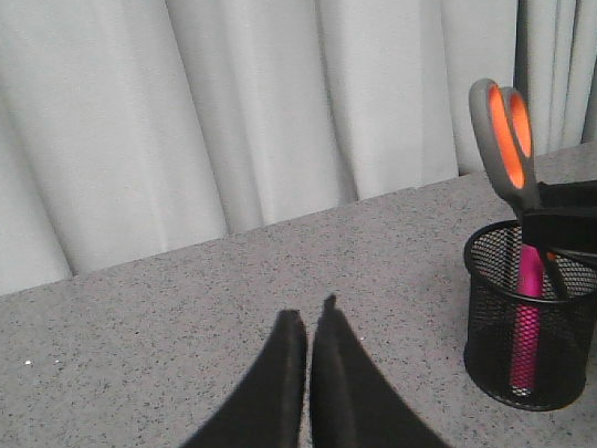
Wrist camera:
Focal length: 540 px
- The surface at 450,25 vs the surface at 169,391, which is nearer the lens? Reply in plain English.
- It looks like the surface at 169,391 is nearer.
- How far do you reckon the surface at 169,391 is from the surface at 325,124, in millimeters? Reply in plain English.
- About 309 millimetres, straight-line.
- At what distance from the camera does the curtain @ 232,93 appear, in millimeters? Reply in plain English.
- Close to 529 millimetres.
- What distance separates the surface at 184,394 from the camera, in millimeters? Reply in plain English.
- It's 414 millimetres away.
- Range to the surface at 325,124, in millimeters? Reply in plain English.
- The camera is 582 millimetres from the surface at 325,124.
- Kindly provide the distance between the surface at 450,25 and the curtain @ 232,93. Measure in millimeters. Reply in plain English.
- Looks like 257 millimetres.
